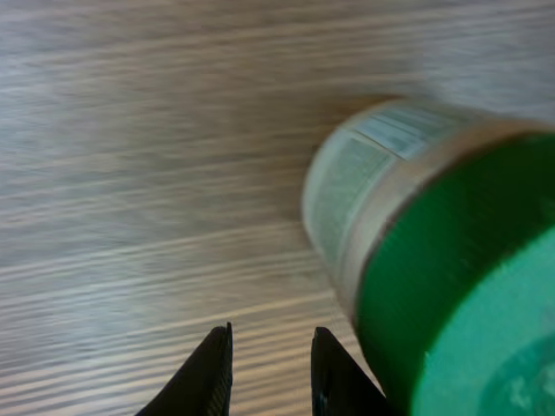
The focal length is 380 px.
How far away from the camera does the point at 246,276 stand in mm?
143

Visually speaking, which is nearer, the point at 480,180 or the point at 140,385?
the point at 480,180

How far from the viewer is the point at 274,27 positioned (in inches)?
4.37

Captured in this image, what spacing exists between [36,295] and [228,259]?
0.233 ft

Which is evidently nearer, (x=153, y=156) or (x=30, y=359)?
(x=153, y=156)

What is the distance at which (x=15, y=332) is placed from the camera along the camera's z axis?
0.139 meters

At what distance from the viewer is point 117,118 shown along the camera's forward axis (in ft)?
0.377

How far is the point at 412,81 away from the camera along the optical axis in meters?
0.123

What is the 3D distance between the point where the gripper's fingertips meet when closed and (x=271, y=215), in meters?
0.051

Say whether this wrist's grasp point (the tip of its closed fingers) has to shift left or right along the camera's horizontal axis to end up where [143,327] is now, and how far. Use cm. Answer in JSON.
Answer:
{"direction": "left", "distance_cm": 5.1}

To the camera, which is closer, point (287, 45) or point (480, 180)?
point (480, 180)

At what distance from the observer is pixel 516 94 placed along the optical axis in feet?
0.423

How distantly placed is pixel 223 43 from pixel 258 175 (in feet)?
0.140

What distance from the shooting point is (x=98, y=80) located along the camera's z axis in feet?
0.361

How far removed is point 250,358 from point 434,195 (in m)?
0.119

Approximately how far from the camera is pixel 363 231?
0.080 meters

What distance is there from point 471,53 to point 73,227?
0.473 feet

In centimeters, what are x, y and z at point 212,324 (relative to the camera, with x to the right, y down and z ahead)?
(-2.6, 4.6, 14.9)

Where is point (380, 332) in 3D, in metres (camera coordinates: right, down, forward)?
(0.019, 0.022, 0.068)

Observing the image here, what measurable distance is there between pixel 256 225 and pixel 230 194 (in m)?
0.015

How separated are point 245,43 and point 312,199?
5.2 centimetres

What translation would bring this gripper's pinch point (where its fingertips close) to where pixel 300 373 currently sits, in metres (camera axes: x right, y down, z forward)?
(0.012, 0.039, 0.070)

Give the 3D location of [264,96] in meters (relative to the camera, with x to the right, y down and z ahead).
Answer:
(-0.004, -0.035, 0.118)

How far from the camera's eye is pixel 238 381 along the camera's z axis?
162mm

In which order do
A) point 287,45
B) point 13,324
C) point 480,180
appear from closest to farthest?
point 480,180 → point 287,45 → point 13,324

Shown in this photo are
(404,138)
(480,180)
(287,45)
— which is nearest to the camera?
(480,180)

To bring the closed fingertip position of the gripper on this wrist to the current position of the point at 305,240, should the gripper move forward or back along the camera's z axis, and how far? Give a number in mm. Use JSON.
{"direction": "forward", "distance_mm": 45}
